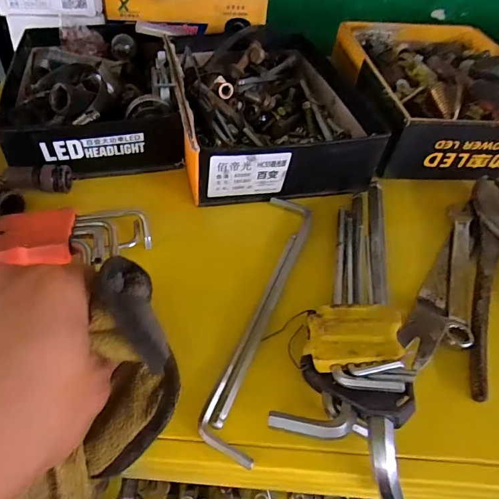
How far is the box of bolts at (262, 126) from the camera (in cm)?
37.3
